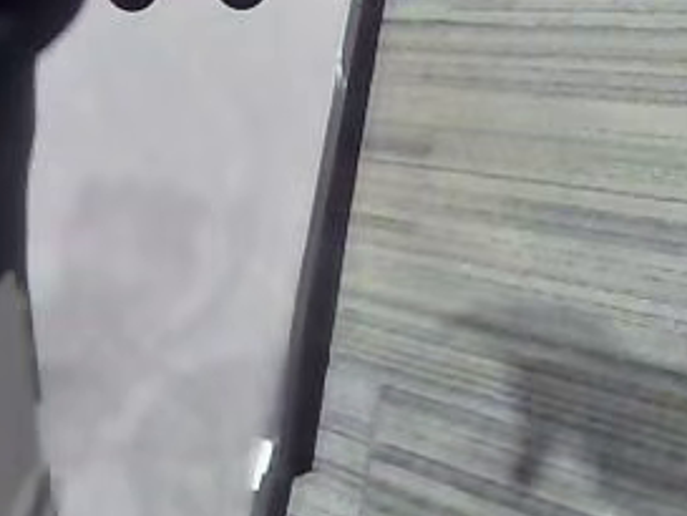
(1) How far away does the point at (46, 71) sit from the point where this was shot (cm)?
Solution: About 40.6 cm
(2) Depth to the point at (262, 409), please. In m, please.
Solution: About 0.673 m
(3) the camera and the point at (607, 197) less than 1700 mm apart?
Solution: Yes
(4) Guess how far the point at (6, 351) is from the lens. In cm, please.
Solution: About 7.3 cm
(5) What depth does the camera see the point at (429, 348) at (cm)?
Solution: About 72.4 cm
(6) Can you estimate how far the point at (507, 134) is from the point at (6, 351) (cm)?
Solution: About 68.0 cm
